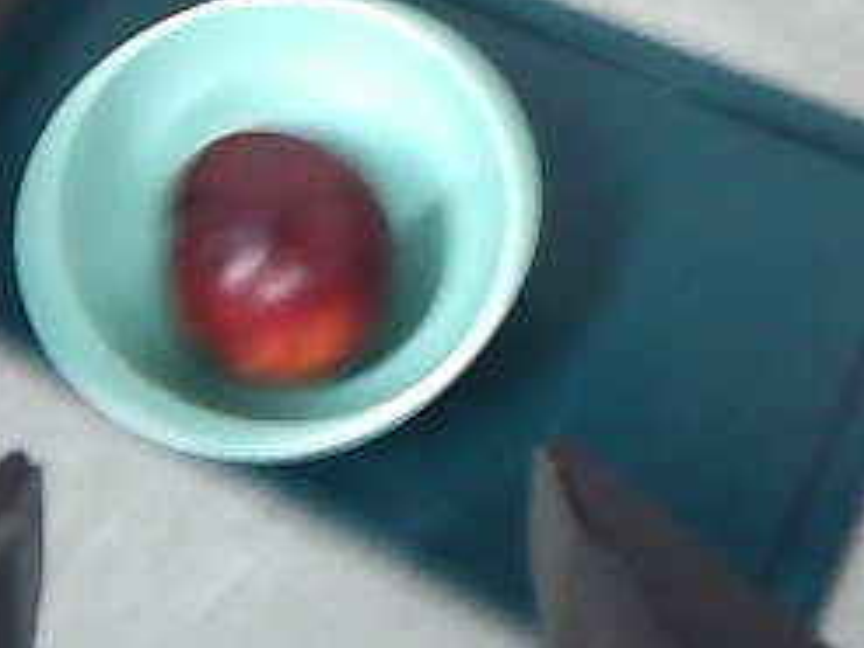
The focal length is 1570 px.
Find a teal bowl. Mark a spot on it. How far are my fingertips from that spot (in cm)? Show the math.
Where the fingertips would meet: at (292, 500), depth: about 12.3 cm
Teal bowl: at (106, 204), depth: about 40.6 cm
Forward = object depth - fingertip depth = 40.6 - 12.3 = 28.3 cm
Right of the fingertips: about -4.6 cm
Down from the fingertips: about -0.8 cm
Straight-line distance = sqrt(forward^2 + right^2 + down^2) = sqrt(28.3^2 + (-4.6)^2 + (-0.8)^2) = 28.7 cm
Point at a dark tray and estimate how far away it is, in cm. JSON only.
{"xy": [729, 250], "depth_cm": 41.2}
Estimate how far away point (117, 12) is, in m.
0.47
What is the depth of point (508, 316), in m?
0.41
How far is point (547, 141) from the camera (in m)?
0.43
